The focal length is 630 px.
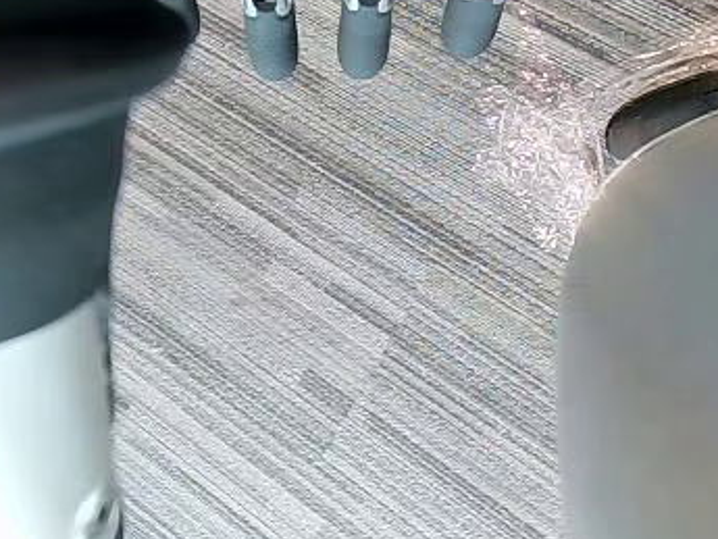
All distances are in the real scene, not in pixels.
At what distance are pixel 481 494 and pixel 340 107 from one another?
0.411 m

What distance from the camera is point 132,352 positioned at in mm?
749

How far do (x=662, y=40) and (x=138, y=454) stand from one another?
28.16 inches

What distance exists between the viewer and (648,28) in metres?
0.506

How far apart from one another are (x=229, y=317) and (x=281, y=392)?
0.330 ft

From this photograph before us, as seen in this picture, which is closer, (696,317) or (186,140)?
(696,317)

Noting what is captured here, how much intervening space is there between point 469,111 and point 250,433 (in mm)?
430

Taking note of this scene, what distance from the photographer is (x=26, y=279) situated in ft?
0.197

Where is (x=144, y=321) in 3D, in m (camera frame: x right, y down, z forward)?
(-0.253, 0.061, 0.733)

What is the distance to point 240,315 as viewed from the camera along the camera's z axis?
692 millimetres

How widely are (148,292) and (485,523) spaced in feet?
1.444

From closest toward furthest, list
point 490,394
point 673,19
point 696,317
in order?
point 696,317
point 673,19
point 490,394

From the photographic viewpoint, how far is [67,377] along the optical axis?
0.230ft

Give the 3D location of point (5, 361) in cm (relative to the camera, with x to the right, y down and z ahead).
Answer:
(-3.6, 0.9, 6.4)

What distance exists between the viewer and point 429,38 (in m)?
0.563

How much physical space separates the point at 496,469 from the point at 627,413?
51.4 cm

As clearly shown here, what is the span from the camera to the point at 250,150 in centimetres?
64.1

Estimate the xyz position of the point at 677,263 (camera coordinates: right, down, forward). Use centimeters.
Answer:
(8.2, -0.2, 16.7)

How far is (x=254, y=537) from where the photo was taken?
0.760 metres

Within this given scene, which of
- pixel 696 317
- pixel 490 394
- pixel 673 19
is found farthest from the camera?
pixel 490 394

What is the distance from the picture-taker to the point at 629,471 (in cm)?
15.7

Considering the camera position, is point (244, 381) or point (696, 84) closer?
point (696, 84)

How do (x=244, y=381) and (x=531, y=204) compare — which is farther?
(x=244, y=381)
